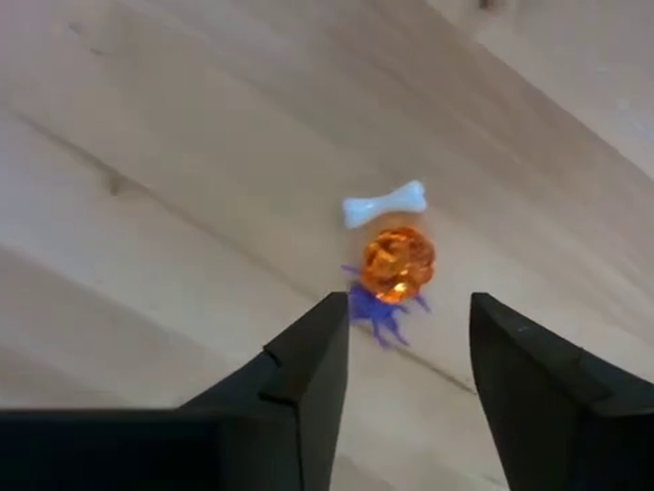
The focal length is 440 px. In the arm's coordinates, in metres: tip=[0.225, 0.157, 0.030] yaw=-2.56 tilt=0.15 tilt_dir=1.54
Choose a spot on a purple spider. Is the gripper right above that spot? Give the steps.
Purple spider: pixel (379, 313)
Going straight down, the gripper lands at: (417, 263)
Gap right in the image ~ -0.012 m
Gap up in the image ~ -0.023 m
Image right, in the arm's axes = (cos(yaw), sin(yaw)) = (cos(-2.56), sin(-2.56)) = (-0.836, -0.549)
Image up, in the arm's axes = (-sin(yaw), cos(yaw)) = (0.549, -0.836)
Move = gap right * image right + gap up * image up = -0.012 * (-0.836, -0.549) + (-0.023) * (0.549, -0.836) = (-0.003, 0.026) m
Target = tip + move = (0.225, 0.157) + (-0.003, 0.026) = (0.222, 0.183) m
Distance to move = sqrt((-0.003)**2 + 0.026**2) = 0.026 m
Lined up (within 0.02 m)? 0.026 >= 0.02, so no
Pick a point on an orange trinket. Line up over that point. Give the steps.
Orange trinket: pixel (397, 262)
Going straight down, the gripper lands at: (417, 263)
Gap right in the image ~ -0.006 m
Gap up in the image ~ 0.000 m
Image right, in the arm's axes = (cos(yaw), sin(yaw)) = (cos(-2.56), sin(-2.56)) = (-0.836, -0.549)
Image up, in the arm's axes = (-sin(yaw), cos(yaw)) = (0.549, -0.836)
Move = gap right * image right + gap up * image up = -0.006 * (-0.836, -0.549) + 0.000 * (0.549, -0.836) = (0.005, 0.003) m
Target = tip + move = (0.225, 0.157) + (0.005, 0.003) = (0.230, 0.160) m
Distance to move = sqrt(0.005**2 + 0.003**2) = 0.006 m
Lined up already (within 0.02 m)? 0.006 < 0.02, so yes
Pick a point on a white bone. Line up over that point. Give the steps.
White bone: pixel (384, 205)
Going straight down, the gripper lands at: (417, 263)
Gap right in the image ~ -0.010 m
Gap up in the image ~ 0.015 m
Image right, in the arm's axes = (cos(yaw), sin(yaw)) = (cos(-2.56), sin(-2.56)) = (-0.836, -0.549)
Image up, in the arm's axes = (-sin(yaw), cos(yaw)) = (0.549, -0.836)
Move = gap right * image right + gap up * image up = -0.010 * (-0.836, -0.549) + 0.015 * (0.549, -0.836) = (0.017, -0.007) m
Target = tip + move = (0.225, 0.157) + (0.017, -0.007) = (0.242, 0.150) m
Distance to move = sqrt(0.017**2 + (-0.007)**2) = 0.018 m
Lined up already (within 0.02 m)? 0.018 < 0.02, so yes
